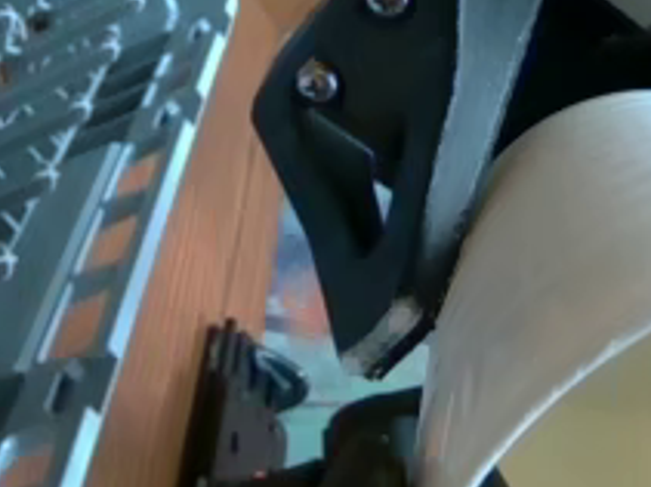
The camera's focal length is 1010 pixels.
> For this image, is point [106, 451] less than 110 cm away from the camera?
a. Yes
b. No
a
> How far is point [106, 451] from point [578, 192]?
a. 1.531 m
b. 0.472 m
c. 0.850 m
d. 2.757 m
b
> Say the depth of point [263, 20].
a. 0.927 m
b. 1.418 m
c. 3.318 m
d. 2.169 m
a
